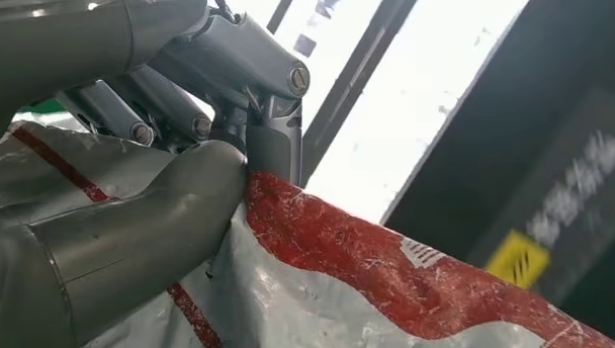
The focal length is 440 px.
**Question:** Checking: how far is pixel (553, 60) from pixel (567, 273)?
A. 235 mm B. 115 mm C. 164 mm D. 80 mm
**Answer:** B

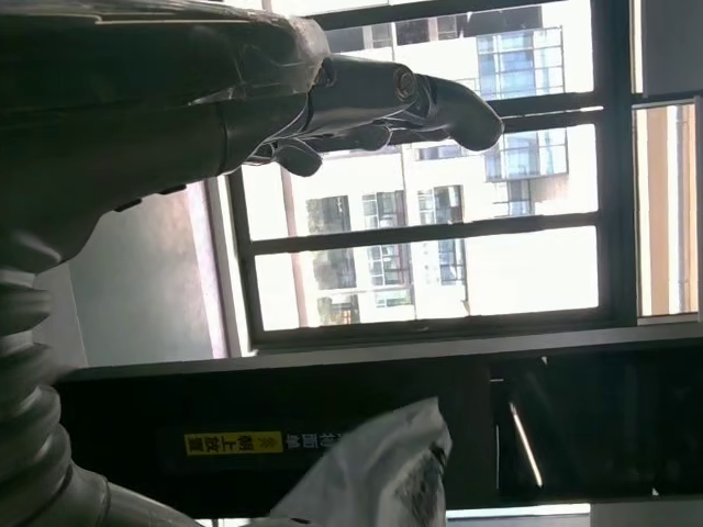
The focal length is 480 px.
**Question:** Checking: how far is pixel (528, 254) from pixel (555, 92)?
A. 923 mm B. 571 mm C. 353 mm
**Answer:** A

